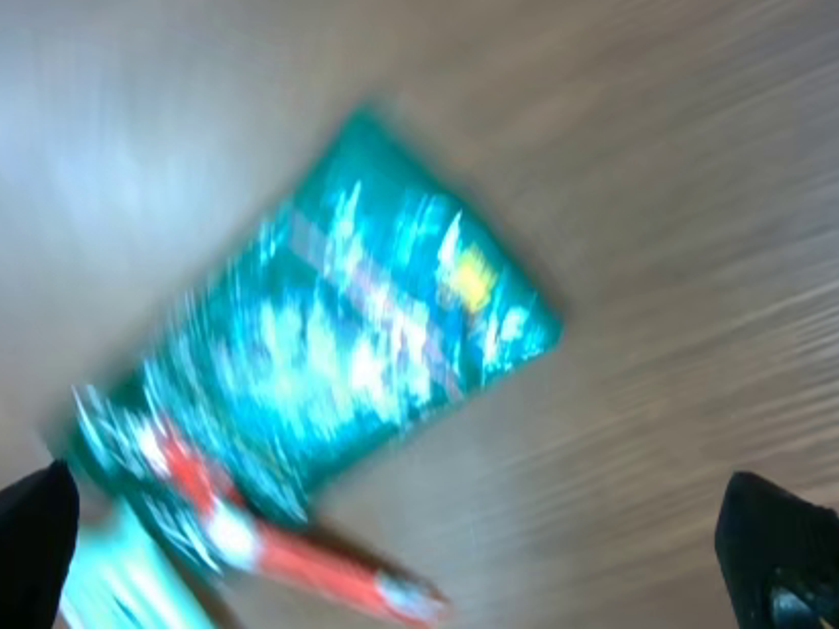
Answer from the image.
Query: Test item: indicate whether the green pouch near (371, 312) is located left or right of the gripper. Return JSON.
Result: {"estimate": "left"}
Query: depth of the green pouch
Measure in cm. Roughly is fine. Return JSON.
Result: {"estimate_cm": 33}
